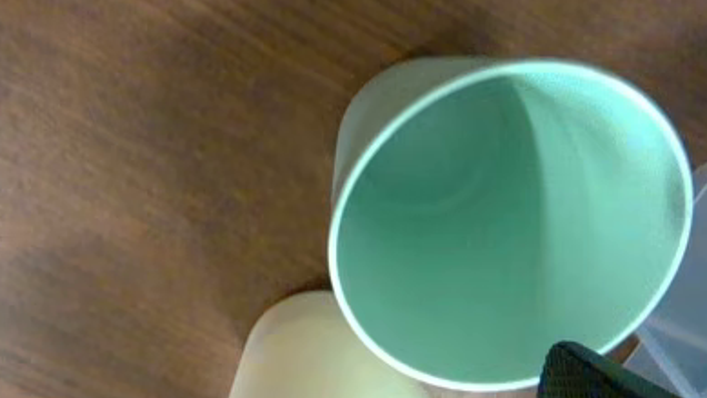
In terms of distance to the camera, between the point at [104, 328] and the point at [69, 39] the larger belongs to the point at [104, 328].
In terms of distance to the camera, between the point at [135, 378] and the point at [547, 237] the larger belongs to the point at [135, 378].
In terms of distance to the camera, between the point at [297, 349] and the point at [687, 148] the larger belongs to the point at [687, 148].
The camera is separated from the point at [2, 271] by 8.3 inches.
